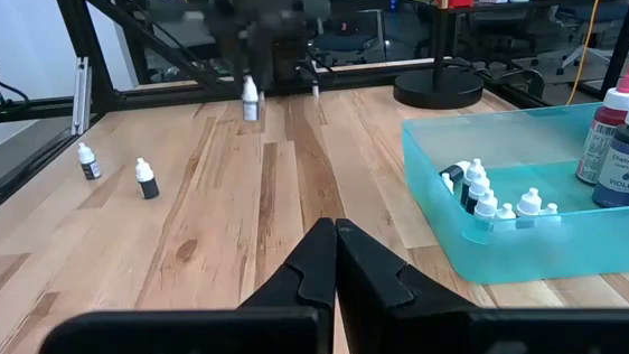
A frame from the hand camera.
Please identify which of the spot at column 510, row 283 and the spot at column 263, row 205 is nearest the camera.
The spot at column 510, row 283
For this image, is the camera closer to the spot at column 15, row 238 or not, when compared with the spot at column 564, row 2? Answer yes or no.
Yes
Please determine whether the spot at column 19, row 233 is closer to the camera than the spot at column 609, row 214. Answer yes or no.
No
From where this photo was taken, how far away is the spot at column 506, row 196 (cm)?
~37.9cm
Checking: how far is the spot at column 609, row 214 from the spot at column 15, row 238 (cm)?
~53.1cm
